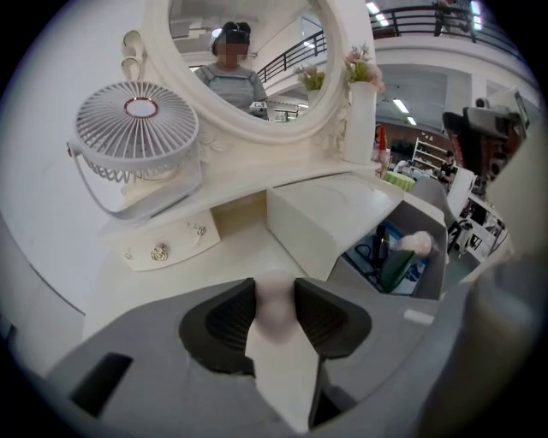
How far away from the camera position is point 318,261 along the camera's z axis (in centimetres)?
13.5

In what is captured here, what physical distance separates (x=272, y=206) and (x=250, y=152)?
161mm

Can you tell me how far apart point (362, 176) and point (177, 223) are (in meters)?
0.379

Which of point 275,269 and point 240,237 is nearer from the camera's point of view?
point 275,269

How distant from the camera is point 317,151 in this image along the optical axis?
372mm

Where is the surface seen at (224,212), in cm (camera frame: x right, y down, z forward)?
(-11.3, -0.5, 28.5)

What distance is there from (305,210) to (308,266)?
0.236 feet

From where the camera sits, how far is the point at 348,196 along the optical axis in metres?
0.196

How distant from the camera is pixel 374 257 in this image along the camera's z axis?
0.147 metres

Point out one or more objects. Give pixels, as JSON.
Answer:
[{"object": "pink puff", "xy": [419, 242]}]

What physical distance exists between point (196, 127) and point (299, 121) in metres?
0.264

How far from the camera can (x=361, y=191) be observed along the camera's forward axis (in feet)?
0.711

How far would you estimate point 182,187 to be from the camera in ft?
0.560

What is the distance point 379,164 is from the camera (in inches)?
15.27

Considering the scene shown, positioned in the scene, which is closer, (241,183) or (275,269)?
(275,269)

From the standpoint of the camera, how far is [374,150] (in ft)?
1.337

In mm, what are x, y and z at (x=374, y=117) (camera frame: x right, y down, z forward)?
(300, -292, 273)

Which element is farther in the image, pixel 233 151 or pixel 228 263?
pixel 233 151
